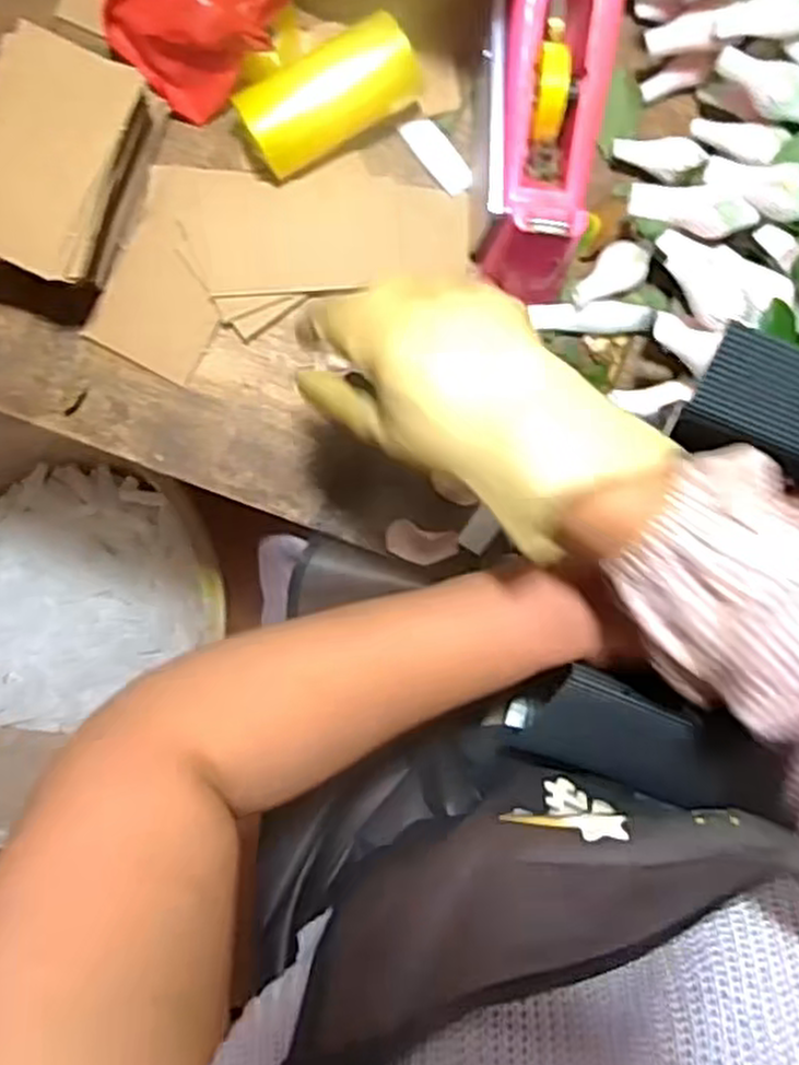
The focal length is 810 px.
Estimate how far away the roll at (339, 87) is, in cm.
55.5
